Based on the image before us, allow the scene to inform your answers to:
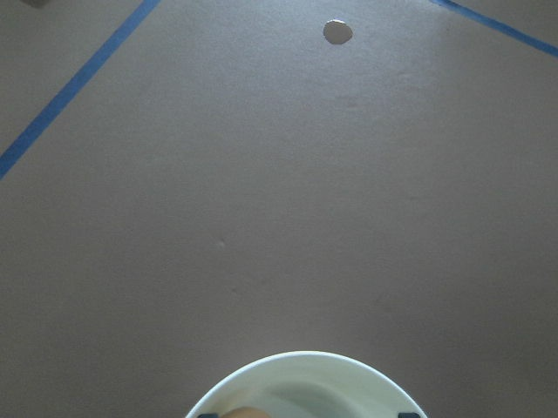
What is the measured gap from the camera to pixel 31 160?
0.796 ft

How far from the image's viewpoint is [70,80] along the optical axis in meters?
0.266

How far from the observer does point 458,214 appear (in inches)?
10.20

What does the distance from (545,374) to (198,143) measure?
245mm

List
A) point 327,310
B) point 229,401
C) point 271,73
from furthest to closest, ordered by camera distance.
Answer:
point 271,73, point 327,310, point 229,401

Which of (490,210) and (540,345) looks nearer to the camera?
(540,345)

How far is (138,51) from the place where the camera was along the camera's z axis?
280 millimetres

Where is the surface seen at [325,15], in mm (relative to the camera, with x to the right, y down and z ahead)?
(35, -150, 310)

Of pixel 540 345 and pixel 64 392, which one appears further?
pixel 540 345

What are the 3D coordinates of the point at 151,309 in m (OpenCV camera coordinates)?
(-0.069, 0.053, 0.218)

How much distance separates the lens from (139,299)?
0.220m

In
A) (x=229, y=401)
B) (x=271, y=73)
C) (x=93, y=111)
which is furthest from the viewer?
(x=271, y=73)

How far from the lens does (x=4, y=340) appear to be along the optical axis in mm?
205

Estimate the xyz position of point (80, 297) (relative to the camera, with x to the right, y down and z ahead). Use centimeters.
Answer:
(-10.6, 4.6, 21.7)

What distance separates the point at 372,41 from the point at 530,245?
0.593ft

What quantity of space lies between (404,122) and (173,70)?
0.163m

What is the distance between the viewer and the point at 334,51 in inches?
11.73

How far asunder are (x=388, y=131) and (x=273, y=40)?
10.8 cm

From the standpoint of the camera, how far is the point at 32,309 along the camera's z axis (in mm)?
212

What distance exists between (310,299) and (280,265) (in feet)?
0.085

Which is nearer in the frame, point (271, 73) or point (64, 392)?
point (64, 392)

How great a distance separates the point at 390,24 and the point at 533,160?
0.477ft

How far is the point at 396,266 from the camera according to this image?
242 millimetres
